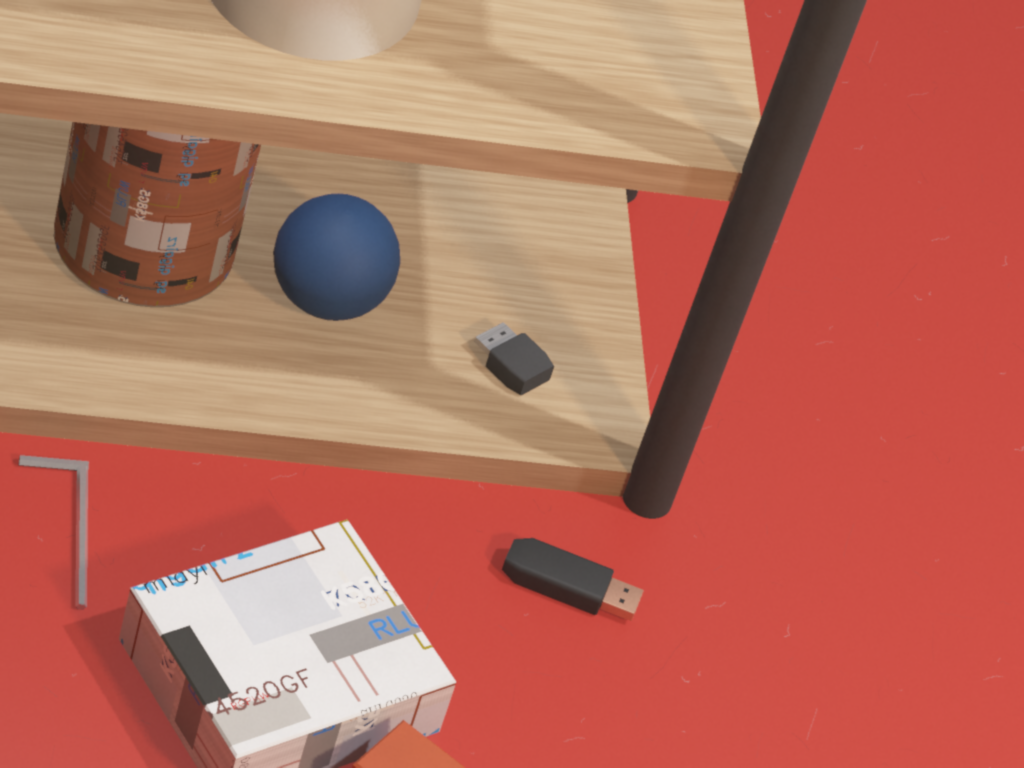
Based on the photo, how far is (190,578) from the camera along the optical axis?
1.192m

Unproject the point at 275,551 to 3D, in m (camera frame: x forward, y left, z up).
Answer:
(1.208, 0.079, -0.056)

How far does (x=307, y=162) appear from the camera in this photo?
136.0cm

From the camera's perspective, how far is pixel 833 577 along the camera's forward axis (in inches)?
50.96

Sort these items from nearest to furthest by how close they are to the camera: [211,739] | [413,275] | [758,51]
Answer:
[211,739]
[413,275]
[758,51]

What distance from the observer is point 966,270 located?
142.0cm

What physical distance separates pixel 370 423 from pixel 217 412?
5.5 centimetres

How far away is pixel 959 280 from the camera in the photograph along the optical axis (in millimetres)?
1415

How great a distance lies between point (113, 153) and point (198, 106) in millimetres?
100

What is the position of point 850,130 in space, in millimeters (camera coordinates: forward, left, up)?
(1461, -137, 102)

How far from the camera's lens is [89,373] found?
1264 mm

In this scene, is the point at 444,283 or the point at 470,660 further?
the point at 444,283

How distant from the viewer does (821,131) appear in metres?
1.457

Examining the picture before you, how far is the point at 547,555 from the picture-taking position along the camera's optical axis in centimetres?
125.8

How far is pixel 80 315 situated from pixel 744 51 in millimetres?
254

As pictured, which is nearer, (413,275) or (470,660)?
(470,660)

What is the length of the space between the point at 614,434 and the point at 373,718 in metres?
0.174
